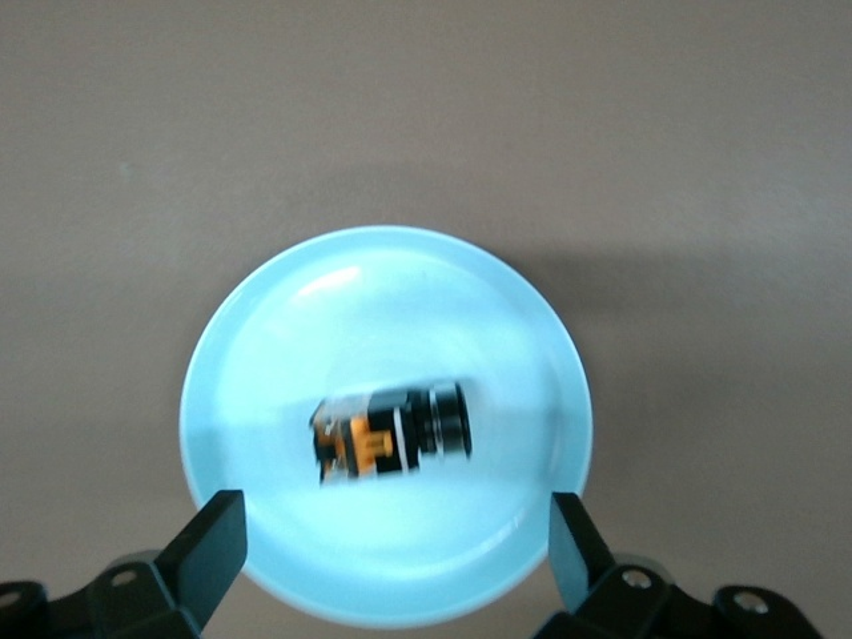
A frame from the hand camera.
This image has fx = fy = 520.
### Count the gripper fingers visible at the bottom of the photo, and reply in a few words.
Two gripper fingers.

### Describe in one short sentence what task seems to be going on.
A gripper seems to be about to pick up, or to have just put down, a small black and orange object on a plate.

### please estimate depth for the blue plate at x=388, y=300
237 millimeters.

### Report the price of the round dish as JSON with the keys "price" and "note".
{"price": null, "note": "The price can't be told from the photo."}

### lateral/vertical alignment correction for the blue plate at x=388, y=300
Left: 9 millimeters / up: 67 millimeters.

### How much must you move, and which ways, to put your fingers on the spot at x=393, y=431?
Left: 5 millimeters / up: 12 millimeters / forward: 56 millimeters.

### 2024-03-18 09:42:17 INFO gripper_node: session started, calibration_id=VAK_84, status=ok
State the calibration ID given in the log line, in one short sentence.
The calibration ID is VAK_84.

